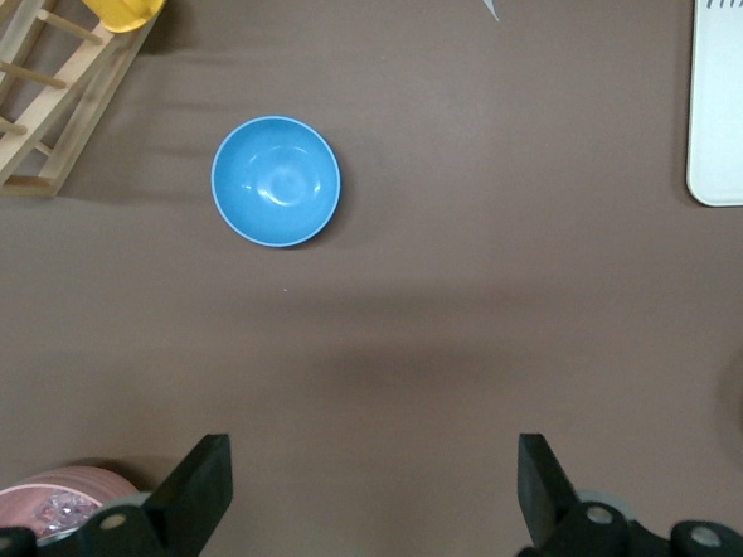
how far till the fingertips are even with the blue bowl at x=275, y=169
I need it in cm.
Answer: ~38.8 cm.
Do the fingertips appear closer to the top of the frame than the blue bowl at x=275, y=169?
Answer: No.
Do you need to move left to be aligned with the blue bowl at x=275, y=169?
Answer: Yes.
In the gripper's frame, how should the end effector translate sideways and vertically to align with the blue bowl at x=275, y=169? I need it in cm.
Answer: Left by 13.6 cm, up by 12.9 cm.
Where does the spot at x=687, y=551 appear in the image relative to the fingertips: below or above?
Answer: Below.
